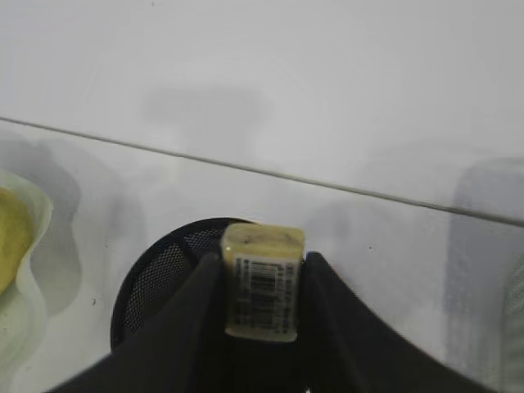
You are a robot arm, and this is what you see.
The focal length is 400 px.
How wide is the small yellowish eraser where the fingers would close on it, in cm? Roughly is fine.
about 2 cm
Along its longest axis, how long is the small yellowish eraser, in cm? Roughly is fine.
about 3 cm
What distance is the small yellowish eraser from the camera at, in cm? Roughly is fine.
about 11 cm
